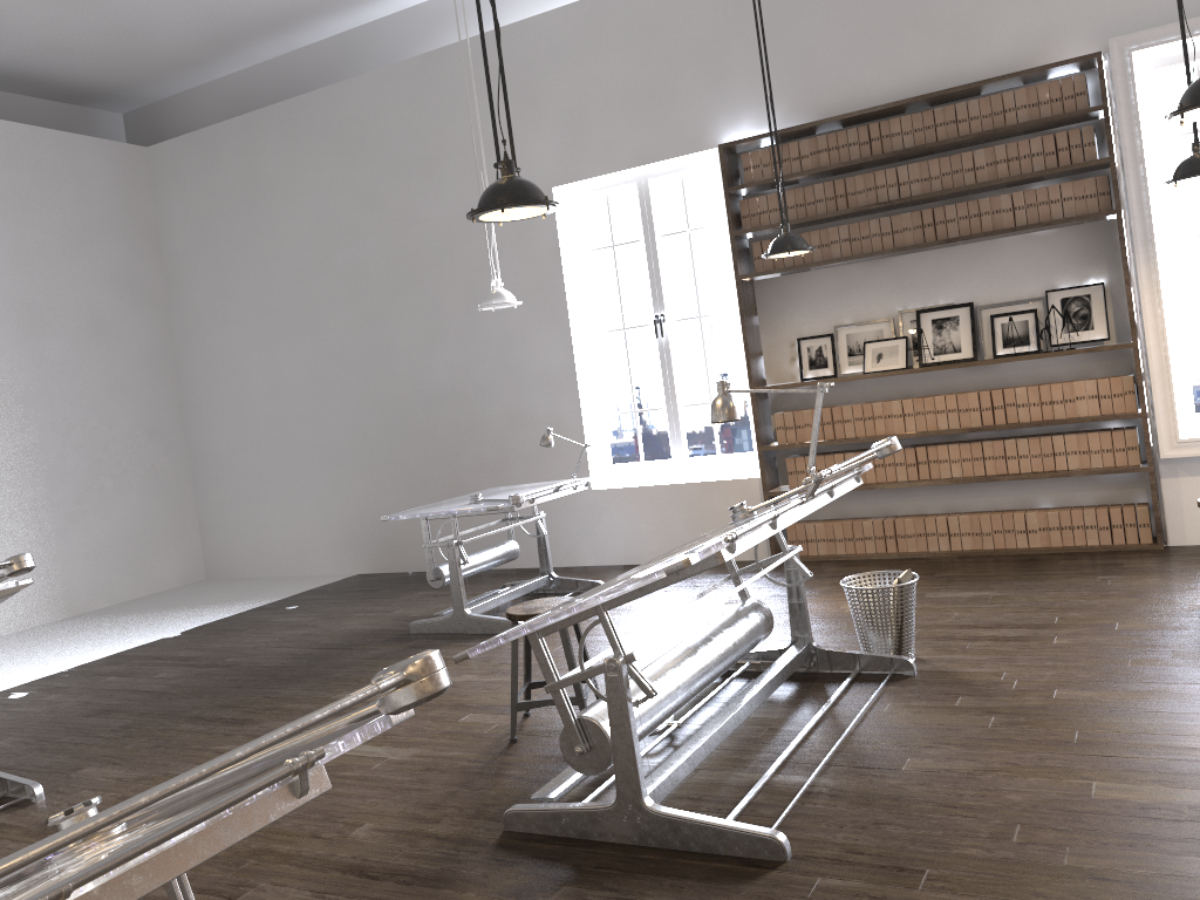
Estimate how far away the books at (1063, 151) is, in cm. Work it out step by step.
Edge pixels: (1061, 131), (1064, 165)
Actual size ~ 21.6 cm
Apparent size = sqrt((1064 - 1061)**2 + (165 - 131)**2) = 34 px
Focal length ~ 1040 px
Depth = focal length * actual size / apparent size = 1040 * 21.6 / 34 = 660.7 cm
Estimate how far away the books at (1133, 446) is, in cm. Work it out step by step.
Edge pixels: (1129, 426), (1135, 466)
Actual size ~ 24.6 cm
Apparent size = sqrt((1135 - 1129)**2 + (466 - 426)**2) = 40 px
Depth = focal length * actual size / apparent size = 1040 * 24.6 / 40 = 639.6 cm
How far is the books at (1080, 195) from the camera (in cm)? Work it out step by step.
Edge pixels: (1079, 179), (1081, 215)
Actual size ~ 22.3 cm
Apparent size = sqrt((1081 - 1079)**2 + (215 - 179)**2) = 36 px
Depth = focal length * actual size / apparent size = 1040 * 22.3 / 36 = 644.2 cm
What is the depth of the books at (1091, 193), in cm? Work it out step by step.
Edge pixels: (1089, 177), (1093, 213)
Actual size ~ 22.3 cm
Apparent size = sqrt((1093 - 1089)**2 + (213 - 177)**2) = 36 px
Depth = focal length * actual size / apparent size = 1040 * 22.3 / 36 = 644.2 cm
